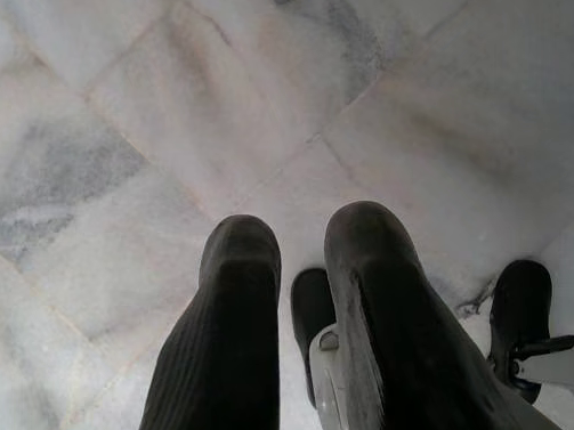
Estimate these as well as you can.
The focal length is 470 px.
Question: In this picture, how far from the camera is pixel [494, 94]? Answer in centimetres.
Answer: 65.0 cm or so.

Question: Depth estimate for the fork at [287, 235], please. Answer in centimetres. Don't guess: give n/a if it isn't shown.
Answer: n/a

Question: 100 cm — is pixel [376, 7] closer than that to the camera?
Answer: yes

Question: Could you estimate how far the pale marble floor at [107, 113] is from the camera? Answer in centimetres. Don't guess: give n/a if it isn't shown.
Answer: Around 65.4 cm.

